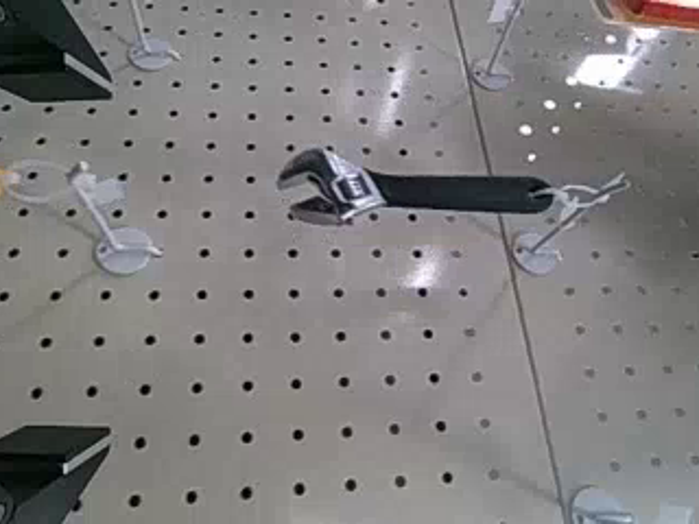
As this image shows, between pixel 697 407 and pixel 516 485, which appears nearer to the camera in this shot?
pixel 516 485

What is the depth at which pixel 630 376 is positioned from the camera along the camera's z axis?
321mm

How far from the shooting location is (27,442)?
0.12 meters

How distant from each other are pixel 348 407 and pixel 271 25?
32.3 cm

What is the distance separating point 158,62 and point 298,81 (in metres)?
0.11

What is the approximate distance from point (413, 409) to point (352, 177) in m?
0.15

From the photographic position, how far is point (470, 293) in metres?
0.33

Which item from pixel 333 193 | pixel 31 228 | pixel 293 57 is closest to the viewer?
pixel 333 193

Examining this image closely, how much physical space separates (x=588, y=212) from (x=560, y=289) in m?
0.08

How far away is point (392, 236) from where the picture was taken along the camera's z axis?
334 mm

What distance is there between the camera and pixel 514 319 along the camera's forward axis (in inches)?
12.76

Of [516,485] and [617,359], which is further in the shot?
[617,359]

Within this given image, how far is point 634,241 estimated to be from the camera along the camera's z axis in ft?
1.21

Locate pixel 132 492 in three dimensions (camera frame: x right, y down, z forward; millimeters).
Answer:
(-115, 122, 244)

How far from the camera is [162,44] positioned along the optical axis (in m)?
0.37

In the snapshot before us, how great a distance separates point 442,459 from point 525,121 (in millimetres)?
284

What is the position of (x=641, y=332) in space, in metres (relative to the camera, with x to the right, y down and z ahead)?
(0.205, 0.050, 0.336)

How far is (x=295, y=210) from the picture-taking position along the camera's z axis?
0.813 ft

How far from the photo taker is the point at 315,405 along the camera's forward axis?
27.8cm

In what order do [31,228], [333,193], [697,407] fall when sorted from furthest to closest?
[697,407]
[31,228]
[333,193]

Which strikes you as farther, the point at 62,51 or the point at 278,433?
the point at 278,433

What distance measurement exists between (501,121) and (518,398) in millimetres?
228

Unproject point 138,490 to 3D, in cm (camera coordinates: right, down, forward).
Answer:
(-11.2, 12.1, 24.5)
